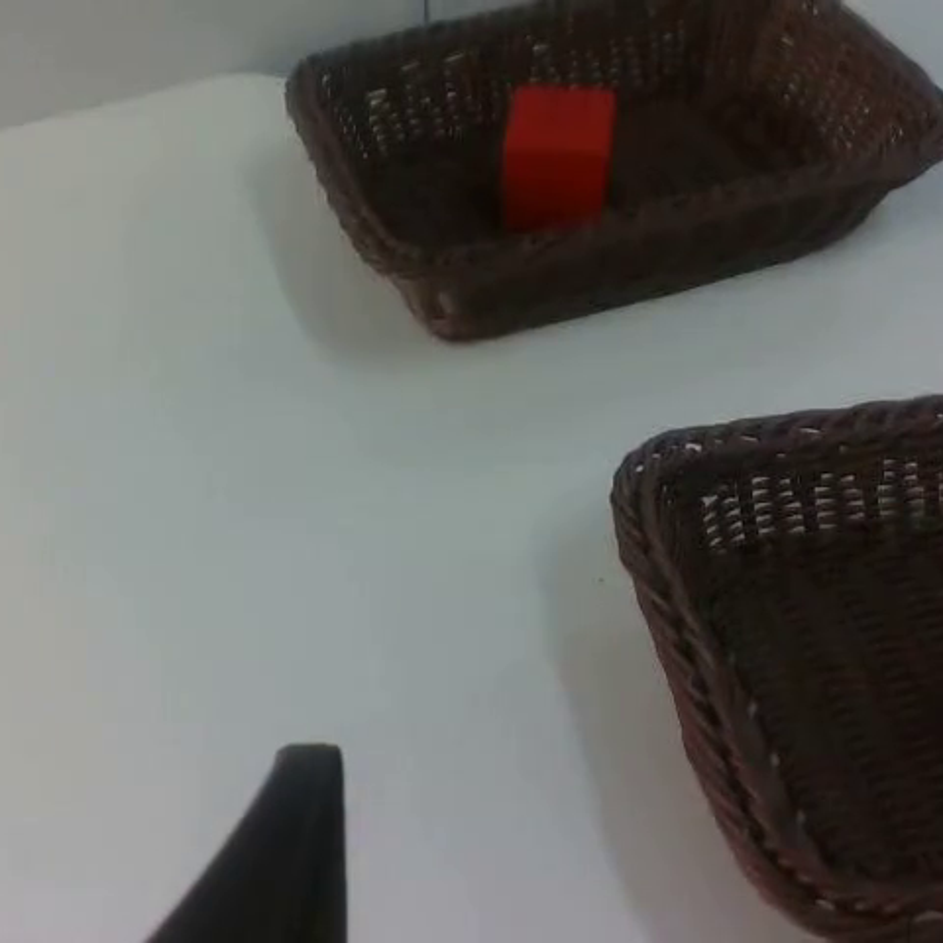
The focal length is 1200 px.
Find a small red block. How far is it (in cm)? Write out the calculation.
Pixel: (558, 138)
Endpoints: (503, 157), (607, 162)
Span in pixels = sqrt((607 - 503)^2 + (162 - 157)^2) = 104 px
Real span: about 4.8 cm
Distance = focal length * real span / span in pixels = 1200 * 4.8 / 104 = 55.4 cm
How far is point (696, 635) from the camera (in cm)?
39.0
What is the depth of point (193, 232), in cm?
65.0
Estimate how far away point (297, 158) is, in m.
0.689
